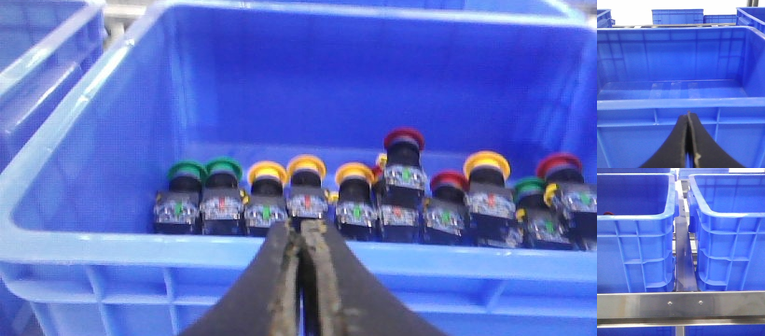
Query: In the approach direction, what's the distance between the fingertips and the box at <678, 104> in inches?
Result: 2.4 in
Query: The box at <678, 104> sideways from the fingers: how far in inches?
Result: 0.4 in left
